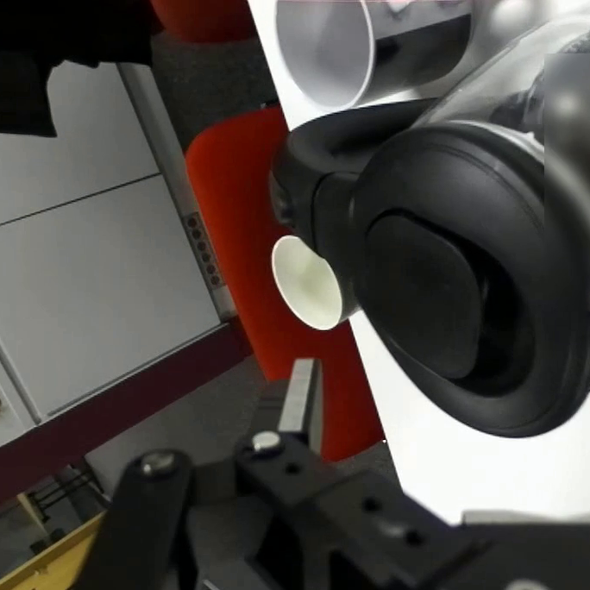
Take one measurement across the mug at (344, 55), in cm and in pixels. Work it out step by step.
Actual span ≈ 12.1 cm
Edges: (281, 55), (462, 55)
Apparent span = 462 - 281 = 181 px
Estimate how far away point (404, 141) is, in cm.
19.0
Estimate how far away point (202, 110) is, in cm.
196.5
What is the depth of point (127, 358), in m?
2.035
